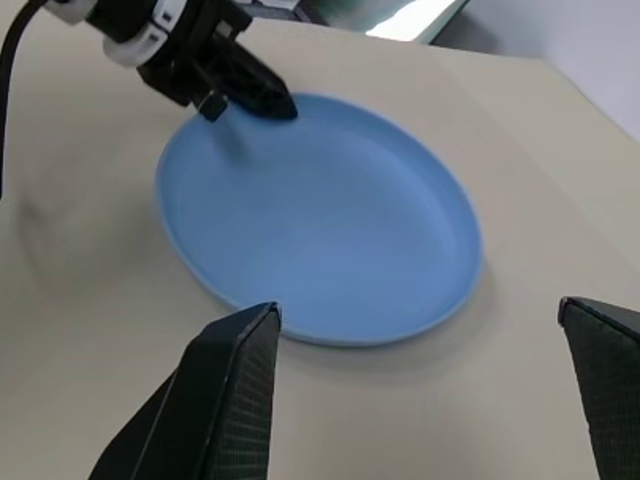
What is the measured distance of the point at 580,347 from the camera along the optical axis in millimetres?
95

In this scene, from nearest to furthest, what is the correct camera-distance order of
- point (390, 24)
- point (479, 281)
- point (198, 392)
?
point (198, 392) < point (479, 281) < point (390, 24)

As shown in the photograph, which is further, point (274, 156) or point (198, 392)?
point (274, 156)

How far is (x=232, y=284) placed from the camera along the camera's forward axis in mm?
309

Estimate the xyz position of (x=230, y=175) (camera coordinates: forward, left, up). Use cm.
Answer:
(37.2, 5.2, 3.8)

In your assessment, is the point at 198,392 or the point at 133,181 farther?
the point at 133,181

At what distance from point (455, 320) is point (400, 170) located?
0.439 ft

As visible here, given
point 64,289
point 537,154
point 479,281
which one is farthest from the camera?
point 537,154

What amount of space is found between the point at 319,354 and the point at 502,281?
15.0 cm

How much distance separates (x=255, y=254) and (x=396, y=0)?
0.654 metres

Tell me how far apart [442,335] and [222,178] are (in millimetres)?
153

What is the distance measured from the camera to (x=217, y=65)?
362 millimetres

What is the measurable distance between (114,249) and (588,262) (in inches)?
12.43

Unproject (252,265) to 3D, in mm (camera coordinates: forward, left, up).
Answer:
(323, 34, -13)

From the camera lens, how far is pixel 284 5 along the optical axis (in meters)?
1.036

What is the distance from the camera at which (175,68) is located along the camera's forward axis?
1.129ft

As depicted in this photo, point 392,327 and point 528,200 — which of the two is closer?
point 392,327

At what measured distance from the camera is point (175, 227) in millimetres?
319

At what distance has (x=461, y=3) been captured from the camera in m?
0.800

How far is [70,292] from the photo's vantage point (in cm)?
28.0

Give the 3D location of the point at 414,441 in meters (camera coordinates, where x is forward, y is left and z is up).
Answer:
(0.270, -0.042, -0.089)

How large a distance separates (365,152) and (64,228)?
0.213m

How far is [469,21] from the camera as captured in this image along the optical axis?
0.880 metres
